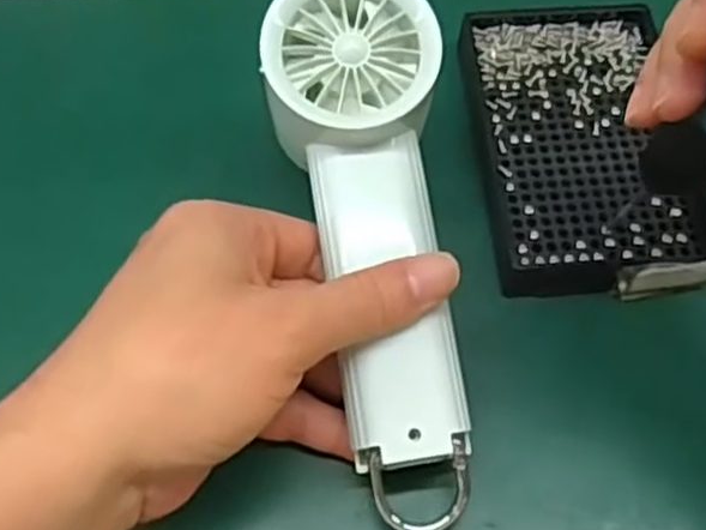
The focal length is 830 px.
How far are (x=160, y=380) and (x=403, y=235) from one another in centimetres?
10.6

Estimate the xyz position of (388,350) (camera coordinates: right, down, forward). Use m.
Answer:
(0.012, 0.029, 0.281)

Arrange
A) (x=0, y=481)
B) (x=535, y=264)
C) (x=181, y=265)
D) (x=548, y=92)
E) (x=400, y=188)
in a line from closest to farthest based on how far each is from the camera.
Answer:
(x=0, y=481) < (x=181, y=265) < (x=400, y=188) < (x=535, y=264) < (x=548, y=92)

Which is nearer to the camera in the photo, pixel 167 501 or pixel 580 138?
pixel 167 501

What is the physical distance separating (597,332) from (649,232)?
0.047 metres

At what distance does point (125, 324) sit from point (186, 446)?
0.127ft

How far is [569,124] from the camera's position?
362 millimetres

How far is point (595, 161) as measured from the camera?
0.353m

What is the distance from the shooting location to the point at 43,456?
224mm

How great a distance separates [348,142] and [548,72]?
0.126 m

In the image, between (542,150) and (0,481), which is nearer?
(0,481)

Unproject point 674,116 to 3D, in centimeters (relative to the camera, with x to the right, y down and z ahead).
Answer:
(9.3, -4.3, 23.7)

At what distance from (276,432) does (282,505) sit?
1.05 inches

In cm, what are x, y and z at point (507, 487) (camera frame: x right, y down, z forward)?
(5.6, 8.1, 30.4)

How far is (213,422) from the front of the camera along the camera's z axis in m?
0.233

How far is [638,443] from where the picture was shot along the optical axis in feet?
1.027

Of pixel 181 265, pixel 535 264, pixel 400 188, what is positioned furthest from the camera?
pixel 535 264

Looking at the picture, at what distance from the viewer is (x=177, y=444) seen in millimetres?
232

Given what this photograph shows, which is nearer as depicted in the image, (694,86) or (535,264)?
(694,86)

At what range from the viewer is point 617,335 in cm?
33.1

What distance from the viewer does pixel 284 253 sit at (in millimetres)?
293

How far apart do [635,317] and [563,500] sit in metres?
0.082

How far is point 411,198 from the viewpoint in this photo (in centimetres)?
29.7
